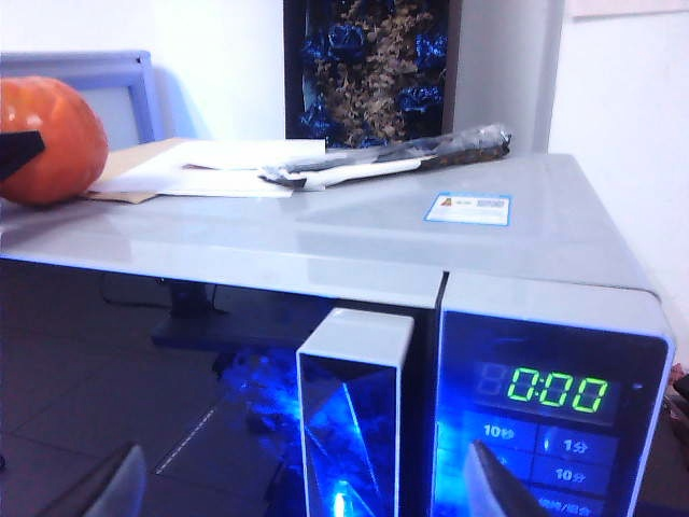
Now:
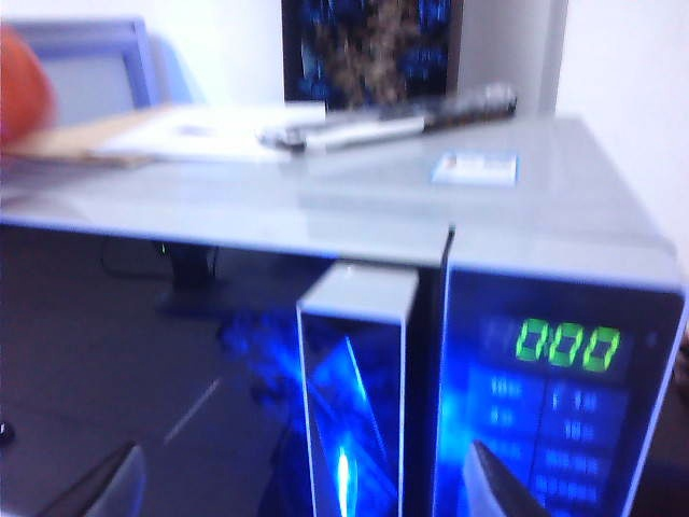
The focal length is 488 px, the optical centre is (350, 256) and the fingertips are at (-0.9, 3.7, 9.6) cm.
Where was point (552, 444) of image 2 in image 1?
[545, 488]
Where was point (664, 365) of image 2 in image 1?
[651, 410]
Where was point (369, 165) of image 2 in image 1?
[367, 203]
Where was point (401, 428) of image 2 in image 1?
[396, 471]
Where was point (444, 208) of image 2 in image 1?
[438, 251]
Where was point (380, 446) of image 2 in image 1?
[375, 488]
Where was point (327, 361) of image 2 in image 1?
[324, 404]
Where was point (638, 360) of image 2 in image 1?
[626, 403]
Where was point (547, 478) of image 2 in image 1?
out of view
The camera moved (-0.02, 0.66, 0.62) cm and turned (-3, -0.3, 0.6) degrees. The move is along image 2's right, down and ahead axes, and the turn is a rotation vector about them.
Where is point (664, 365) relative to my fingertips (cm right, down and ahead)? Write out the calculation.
Same point in image 1: (651, 410)
Lens distortion: small
With the camera's turn undone = (651, 410) rotated by (3, 0.3, -0.6) degrees = (651, 380)
Parallax in y = 380 - 365 = 15 px
Pixels from centre = 380 - 256 = 124 px
Depth = (focal length * move down - pixels from centre * move ahead) / parallax = (488 * 0.66 - 124 * 0.62) / 15 = (322.08 - 76.88) / 15 = 245.2 / 15 = 16.3 cm
Right of the camera = (x - centre x) * depth / focal length = (664 - 350) * 16.3 / 488 = 10.5 cm
Down from the camera = (y - centre y) * depth / focal length = (365 - 256) * 16.3 / 488 = 3.6 cm
From the fingertips = (right, down, depth) - fingertips = (10.5, 3.6, 16.3) - (-0.9, 3.7, 9.6) = (11.4, -0.1, 6.7) cm
Between the fingers? no
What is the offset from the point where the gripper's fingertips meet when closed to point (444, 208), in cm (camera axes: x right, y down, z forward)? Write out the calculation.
Same point in image 1: (438, 251)
Lens distortion: small
With the camera's turn undone = (438, 251) rotated by (3, 0.3, -0.6) degrees = (441, 224)
Parallax in y = 224 - 208 = 16 px
Pixels from centre = 224 - 256 = -32 px
Depth = (focal length * move down - pixels from centre * move ahead) / parallax = (488 * 0.66 - (-32) * 0.62) / 16 = (322.08 - (-19.84)) / 16 = 341.92 / 16 = 21.4 cm
Right of the camera = (x - centre x) * depth / focal length = (444 - 350) * 21.4 / 488 = 4.1 cm
Down from the camera = (y - centre y) * depth / focal length = (208 - 256) * 21.4 / 488 = -2.1 cm
From the fingertips = (right, down, depth) - fingertips = (4.1, -2.1, 21.4) - (-0.9, 3.7, 9.6) = (5.0, -5.8, 11.8) cm
Between the fingers? no
